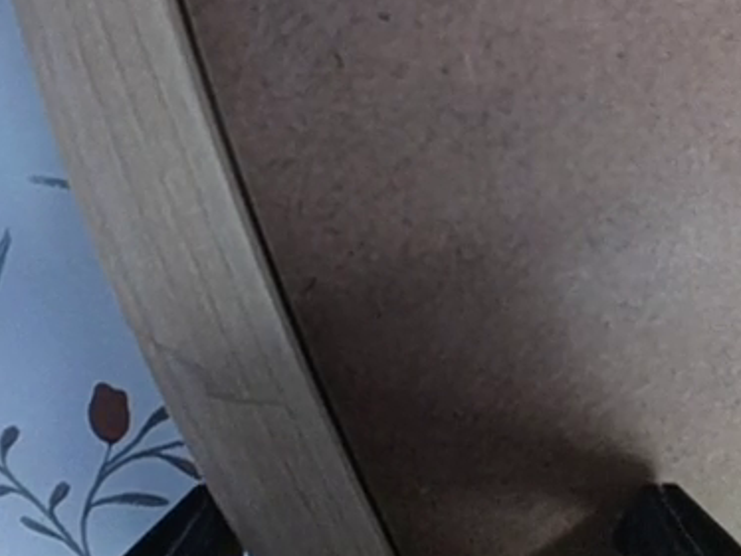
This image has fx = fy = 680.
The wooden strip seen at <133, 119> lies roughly 7 centimeters from the fingertips.
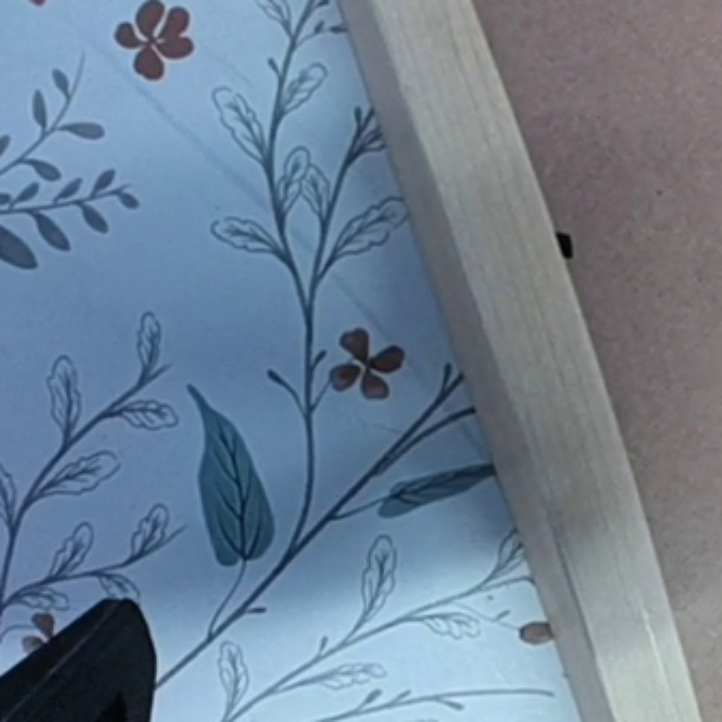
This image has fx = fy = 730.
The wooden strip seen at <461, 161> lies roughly 8 centimeters from the fingertips.
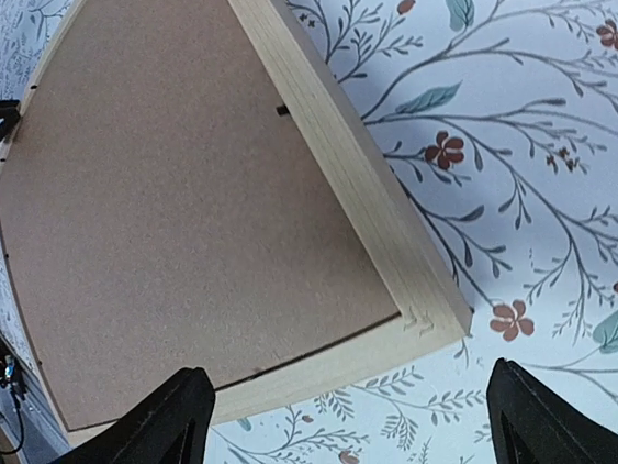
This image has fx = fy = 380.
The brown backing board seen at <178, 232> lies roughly 14 centimeters from the fingertips.
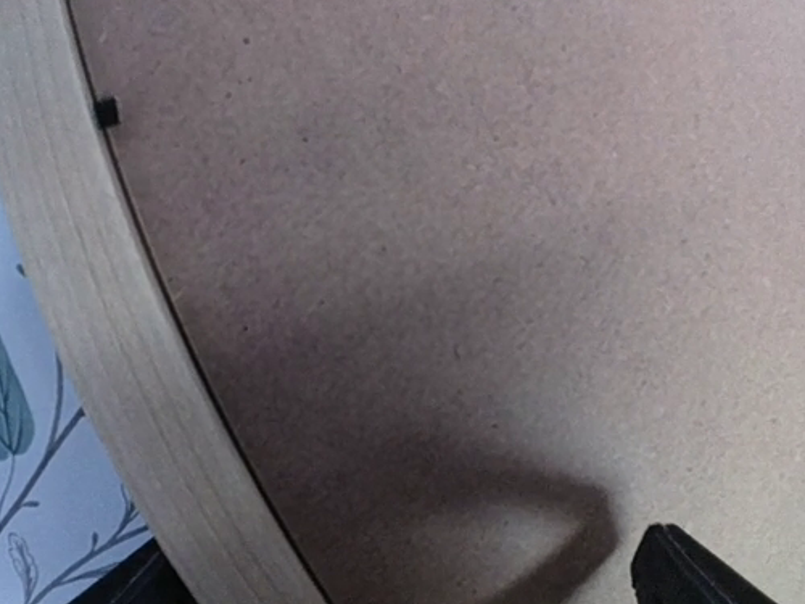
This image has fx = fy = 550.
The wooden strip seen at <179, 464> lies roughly 5 centimeters from the fingertips.
